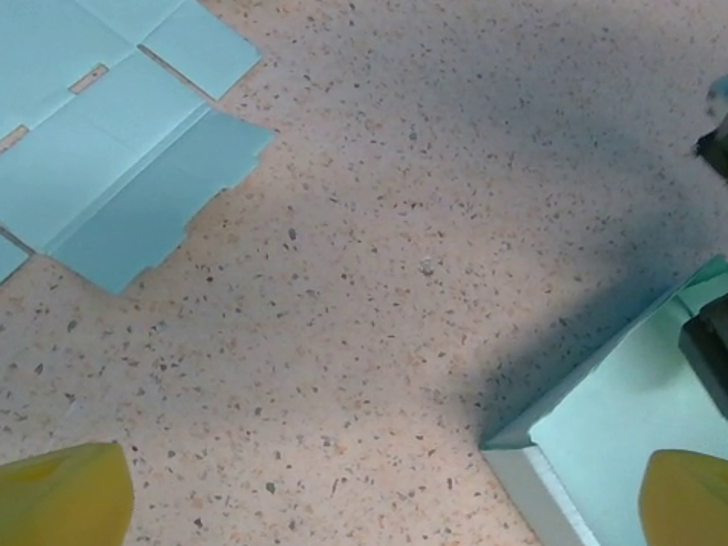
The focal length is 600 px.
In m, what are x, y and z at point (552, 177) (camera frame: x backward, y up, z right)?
(-0.318, 0.052, 0.102)

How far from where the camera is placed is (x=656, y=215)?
0.330 meters

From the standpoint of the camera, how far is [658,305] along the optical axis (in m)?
0.293

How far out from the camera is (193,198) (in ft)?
0.843

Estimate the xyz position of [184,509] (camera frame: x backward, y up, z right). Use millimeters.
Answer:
(-217, -85, -64)

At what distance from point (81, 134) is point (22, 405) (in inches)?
4.45

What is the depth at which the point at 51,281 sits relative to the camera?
0.761 feet

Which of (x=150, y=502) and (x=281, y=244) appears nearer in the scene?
(x=150, y=502)

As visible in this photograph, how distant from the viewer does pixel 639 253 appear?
1.039 feet

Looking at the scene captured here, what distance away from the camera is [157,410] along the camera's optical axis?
226mm

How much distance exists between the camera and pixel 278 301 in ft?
0.832

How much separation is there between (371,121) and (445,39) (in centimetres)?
7.8

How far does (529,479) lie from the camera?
0.744ft

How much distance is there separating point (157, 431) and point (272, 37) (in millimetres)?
196

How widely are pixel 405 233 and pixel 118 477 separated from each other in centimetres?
20.4

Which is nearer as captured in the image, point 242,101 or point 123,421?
point 123,421

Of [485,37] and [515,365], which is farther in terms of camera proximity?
[485,37]

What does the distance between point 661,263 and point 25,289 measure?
0.998ft

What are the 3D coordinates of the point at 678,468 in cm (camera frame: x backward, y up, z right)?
(-8.3, -2.7, 4.4)

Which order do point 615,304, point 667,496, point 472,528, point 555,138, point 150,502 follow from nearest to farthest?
point 667,496, point 150,502, point 472,528, point 615,304, point 555,138

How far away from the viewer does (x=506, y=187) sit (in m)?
0.308

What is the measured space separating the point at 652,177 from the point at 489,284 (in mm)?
135

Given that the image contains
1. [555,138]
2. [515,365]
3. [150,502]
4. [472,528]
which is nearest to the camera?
[150,502]
